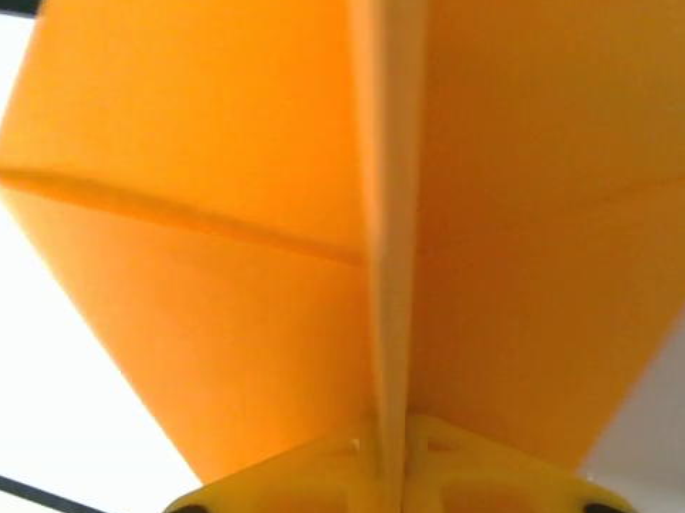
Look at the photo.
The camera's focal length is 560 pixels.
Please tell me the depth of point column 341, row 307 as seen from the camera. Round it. approximately 9 centimeters
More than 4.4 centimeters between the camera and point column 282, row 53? yes
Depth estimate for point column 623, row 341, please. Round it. approximately 8 centimeters
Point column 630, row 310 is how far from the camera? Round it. approximately 8 centimeters
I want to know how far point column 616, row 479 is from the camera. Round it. approximately 9 centimeters
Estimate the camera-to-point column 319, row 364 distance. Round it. approximately 9 centimeters
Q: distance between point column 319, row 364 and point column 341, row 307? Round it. approximately 1 centimeter
